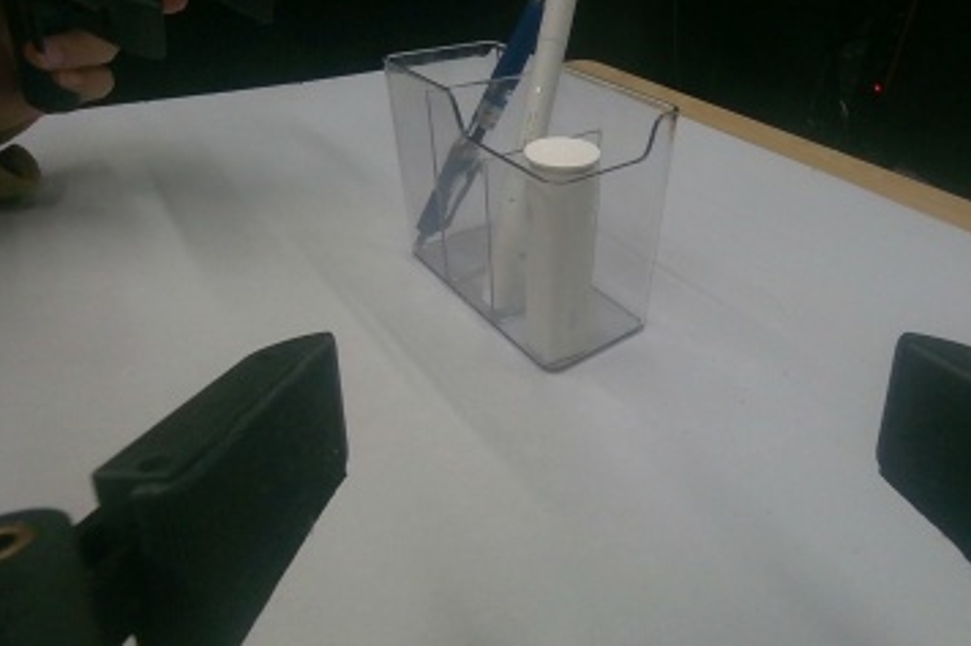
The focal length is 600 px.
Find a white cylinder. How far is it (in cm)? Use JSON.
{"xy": [563, 197], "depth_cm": 20.3}
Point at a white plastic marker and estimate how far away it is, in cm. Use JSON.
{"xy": [511, 216], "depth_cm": 22.2}
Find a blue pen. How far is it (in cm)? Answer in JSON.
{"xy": [462, 164], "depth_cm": 23.9}
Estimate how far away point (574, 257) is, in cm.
22.2
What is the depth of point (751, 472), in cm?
21.2
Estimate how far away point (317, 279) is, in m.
0.303
